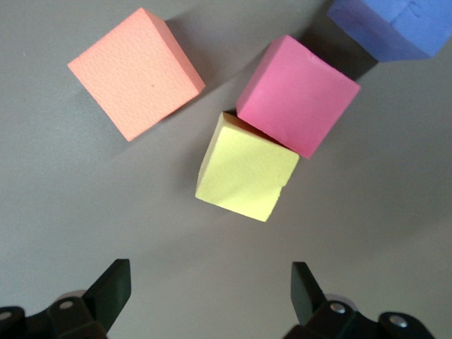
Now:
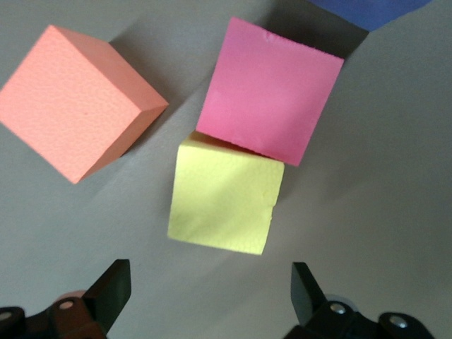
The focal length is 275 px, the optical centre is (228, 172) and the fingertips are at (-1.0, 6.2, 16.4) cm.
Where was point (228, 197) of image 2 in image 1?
[251, 173]
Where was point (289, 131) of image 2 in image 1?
[309, 131]
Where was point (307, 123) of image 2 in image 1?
[323, 128]
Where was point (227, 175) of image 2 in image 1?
[254, 156]
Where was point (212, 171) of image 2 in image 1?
[243, 151]
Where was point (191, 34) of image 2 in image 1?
[237, 30]
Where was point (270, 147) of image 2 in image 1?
[291, 141]
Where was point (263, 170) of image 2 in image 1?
[282, 157]
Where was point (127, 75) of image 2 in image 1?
[182, 56]
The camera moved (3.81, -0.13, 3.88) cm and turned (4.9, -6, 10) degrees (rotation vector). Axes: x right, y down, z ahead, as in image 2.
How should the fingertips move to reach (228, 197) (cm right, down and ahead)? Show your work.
In image 1: (251, 173)
Lens distortion: small
Corrected for the turn = (251, 173) rotated by (-4.9, 6, -10) degrees = (282, 190)
Parallax in x = 282 − 228 = 54 px
Pixels from centre = 282 − 228 = 54 px
Depth = (focal length × move right − pixels from centre × move ahead) / parallax = (275 × 3.81 − 54 × 3.88) / 54 = (1047.75 − 209.52) / 54 = 838.23 / 54 = 15.5 cm
Right of the camera = (x − centre x) × depth / focal length = (228 − 228) × 15.5 / 275 = 0.0 cm
Down from the camera = (y − centre y) × depth / focal length = (197 − 172) × 15.5 / 275 = 1.4 cm
From the fingertips = (right, down, depth) − fingertips = (0.0, 1.4, 15.5) − (-1.0, 6.2, 16.4) = (1.0, -4.8, -0.9) cm
If I closed now, would that point be between the fingertips? no
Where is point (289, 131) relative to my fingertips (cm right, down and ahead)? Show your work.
In image 1: (309, 131)
Lens distortion: small
Corrected for the turn = (309, 131) rotated by (-4.9, 6, -10) degrees = (334, 137)
Parallax in x = 334 − 289 = 45 px
Pixels from centre = 334 − 228 = 106 px
Depth = (focal length × move right − pixels from centre × move ahead) / parallax = (275 × 3.81 − 106 × 3.88) / 45 = (1047.75 − 411.28) / 45 = 636.47 / 45 = 14.1 cm
Right of the camera = (x − centre x) × depth / focal length = (289 − 228) × 14.1 / 275 = 3.1 cm
Down from the camera = (y − centre y) × depth / focal length = (131 − 172) × 14.1 / 275 = -2.1 cm
From the fingertips = (right, down, depth) − fingertips = (3.1, -2.1, 14.1) − (-1.0, 6.2, 16.4) = (4.1, -8.3, -2.3) cm
If I closed now, would that point be between the fingertips? no
